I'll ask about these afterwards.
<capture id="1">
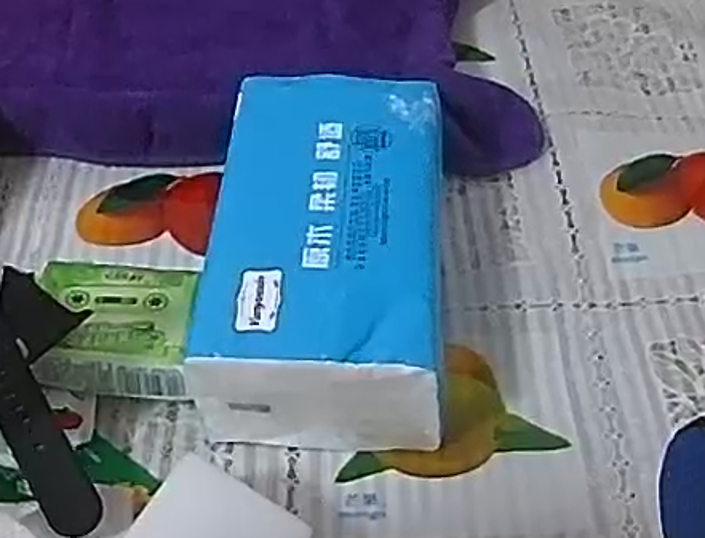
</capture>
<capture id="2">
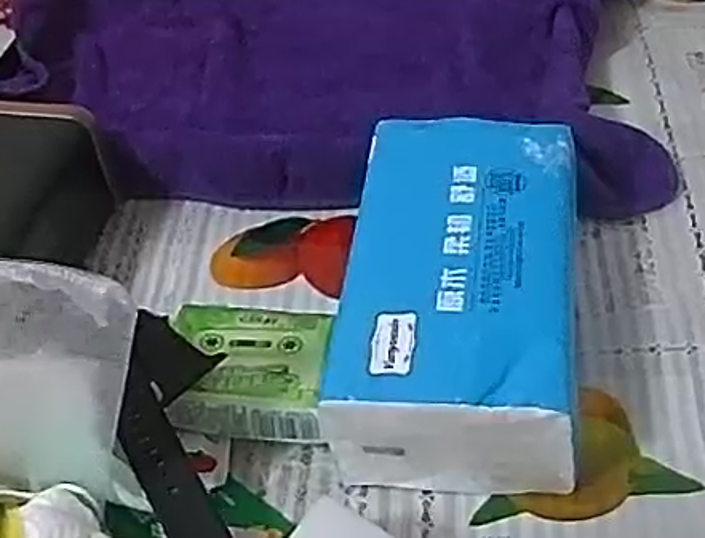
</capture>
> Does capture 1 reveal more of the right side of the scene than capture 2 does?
yes
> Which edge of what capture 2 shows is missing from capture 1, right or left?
left
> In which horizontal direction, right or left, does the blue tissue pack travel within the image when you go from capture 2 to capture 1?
left
